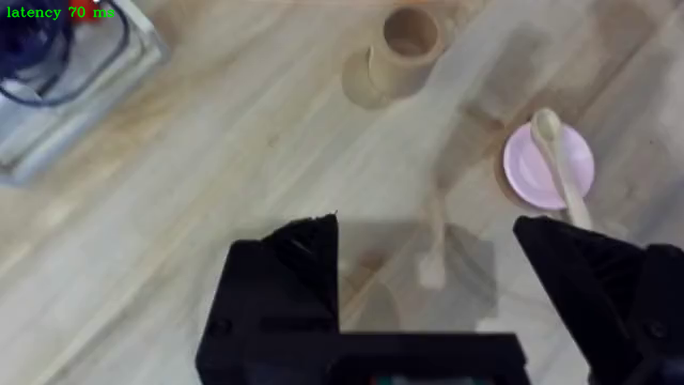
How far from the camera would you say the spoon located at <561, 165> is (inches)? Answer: Around 13.3 inches.
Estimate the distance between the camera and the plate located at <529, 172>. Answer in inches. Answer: Depth: 13.7 inches.
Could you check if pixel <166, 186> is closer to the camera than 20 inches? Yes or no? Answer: Yes.
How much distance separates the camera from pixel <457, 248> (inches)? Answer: About 13.4 inches.
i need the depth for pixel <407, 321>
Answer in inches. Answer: Around 12.9 inches.
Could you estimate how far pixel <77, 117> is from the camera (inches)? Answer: The camera is 13.5 inches from pixel <77, 117>.
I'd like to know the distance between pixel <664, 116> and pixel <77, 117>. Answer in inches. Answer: Roughly 21.1 inches.
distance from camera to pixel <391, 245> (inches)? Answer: Around 13.4 inches.
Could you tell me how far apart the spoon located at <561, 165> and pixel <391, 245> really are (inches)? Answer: I get 6.4 inches.
